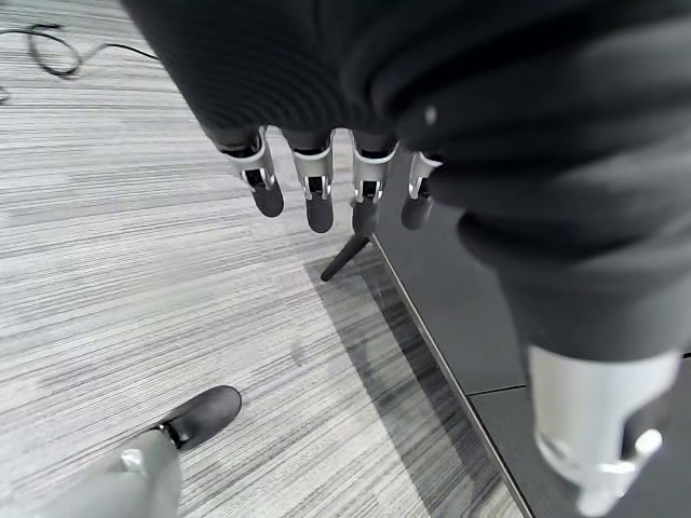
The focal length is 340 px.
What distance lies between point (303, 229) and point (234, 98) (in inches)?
26.92

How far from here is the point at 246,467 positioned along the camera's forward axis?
542 mm

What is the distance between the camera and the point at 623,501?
39.1 centimetres

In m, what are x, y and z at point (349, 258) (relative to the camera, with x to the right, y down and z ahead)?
(-0.009, -0.041, 0.710)

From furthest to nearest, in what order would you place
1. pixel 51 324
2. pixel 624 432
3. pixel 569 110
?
pixel 51 324
pixel 624 432
pixel 569 110

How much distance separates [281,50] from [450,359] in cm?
54.2

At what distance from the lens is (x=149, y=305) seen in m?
0.572

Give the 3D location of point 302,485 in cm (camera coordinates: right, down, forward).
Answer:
(-8.5, 34.9, 56.6)

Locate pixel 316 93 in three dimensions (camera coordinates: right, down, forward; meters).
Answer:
(-0.008, -0.041, 0.075)

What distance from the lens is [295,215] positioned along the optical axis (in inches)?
29.88

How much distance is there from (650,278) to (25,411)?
0.678 m

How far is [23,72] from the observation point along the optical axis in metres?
0.643

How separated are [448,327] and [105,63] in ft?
2.917

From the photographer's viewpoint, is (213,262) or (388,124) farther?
(213,262)

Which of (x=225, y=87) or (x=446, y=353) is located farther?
(x=446, y=353)

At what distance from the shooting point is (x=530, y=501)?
0.498m

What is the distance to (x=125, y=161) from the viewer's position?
2.144ft

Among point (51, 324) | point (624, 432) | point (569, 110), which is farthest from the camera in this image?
point (51, 324)

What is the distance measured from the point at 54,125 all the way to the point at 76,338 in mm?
418

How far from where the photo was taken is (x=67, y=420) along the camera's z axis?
1.576 feet

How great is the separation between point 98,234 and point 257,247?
26.7 cm

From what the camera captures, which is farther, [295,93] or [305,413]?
[305,413]

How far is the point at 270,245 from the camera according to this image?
706 mm
